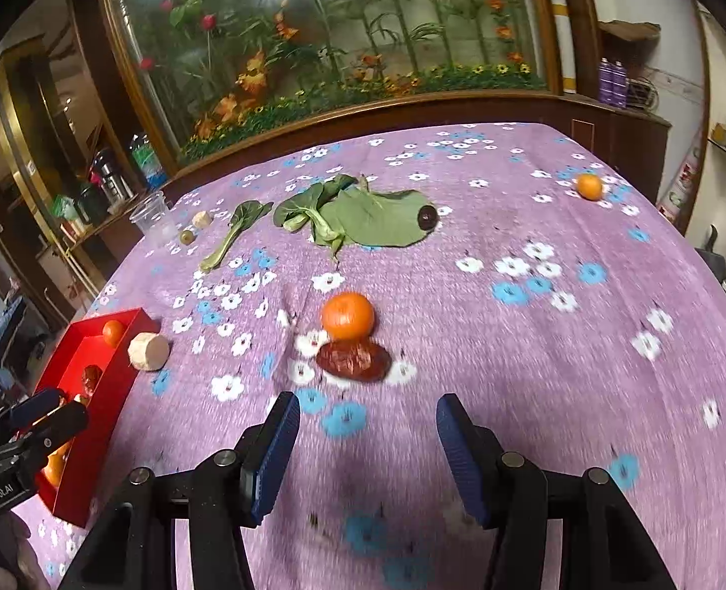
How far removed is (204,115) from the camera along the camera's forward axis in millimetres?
1105

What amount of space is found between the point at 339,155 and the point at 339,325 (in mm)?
423

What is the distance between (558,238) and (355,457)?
24.3 cm

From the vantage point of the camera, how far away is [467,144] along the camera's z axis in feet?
1.444

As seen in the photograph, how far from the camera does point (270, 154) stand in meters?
1.181

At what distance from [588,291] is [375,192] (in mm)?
269

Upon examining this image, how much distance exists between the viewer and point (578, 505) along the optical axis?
4.8cm

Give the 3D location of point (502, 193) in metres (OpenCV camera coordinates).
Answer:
(0.155, -0.116, 0.307)

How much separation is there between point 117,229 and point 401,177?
5.271 feet

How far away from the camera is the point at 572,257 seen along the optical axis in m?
0.211

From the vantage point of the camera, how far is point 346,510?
125mm

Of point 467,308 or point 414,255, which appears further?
point 414,255

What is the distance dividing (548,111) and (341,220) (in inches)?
48.96

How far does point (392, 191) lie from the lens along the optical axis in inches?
14.24

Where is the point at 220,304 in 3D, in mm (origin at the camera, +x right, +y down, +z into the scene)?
(-138, 7, 276)

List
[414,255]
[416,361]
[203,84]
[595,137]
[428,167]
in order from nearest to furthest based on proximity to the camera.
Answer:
[416,361]
[414,255]
[428,167]
[595,137]
[203,84]

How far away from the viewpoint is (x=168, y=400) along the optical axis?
0.672ft

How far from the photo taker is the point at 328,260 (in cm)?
27.7

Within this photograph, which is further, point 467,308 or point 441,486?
point 467,308

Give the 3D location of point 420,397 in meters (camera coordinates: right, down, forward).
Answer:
(0.033, 0.058, 0.164)

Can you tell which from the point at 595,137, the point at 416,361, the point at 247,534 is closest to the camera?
the point at 247,534

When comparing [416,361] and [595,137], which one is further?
[595,137]

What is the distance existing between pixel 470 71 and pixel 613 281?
122.2cm
